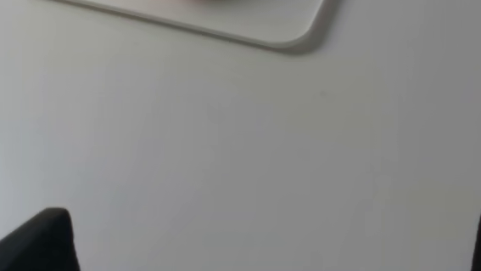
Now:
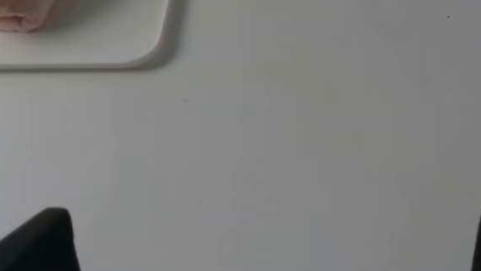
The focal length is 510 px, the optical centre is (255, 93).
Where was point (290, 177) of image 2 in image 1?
[415, 197]
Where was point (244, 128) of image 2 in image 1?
[377, 135]
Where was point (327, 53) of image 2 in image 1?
out of view
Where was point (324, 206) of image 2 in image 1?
[446, 237]
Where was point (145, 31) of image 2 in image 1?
[299, 16]
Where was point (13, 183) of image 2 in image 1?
[153, 128]
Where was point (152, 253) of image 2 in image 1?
[261, 228]
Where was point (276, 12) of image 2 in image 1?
[437, 25]
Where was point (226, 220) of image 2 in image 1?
[339, 219]
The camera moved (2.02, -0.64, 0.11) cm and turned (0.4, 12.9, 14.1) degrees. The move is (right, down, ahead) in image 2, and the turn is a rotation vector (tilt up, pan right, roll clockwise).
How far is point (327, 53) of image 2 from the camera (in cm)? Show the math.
In image 1: out of view, so can't triangulate
Depth ≈ 51.3 cm
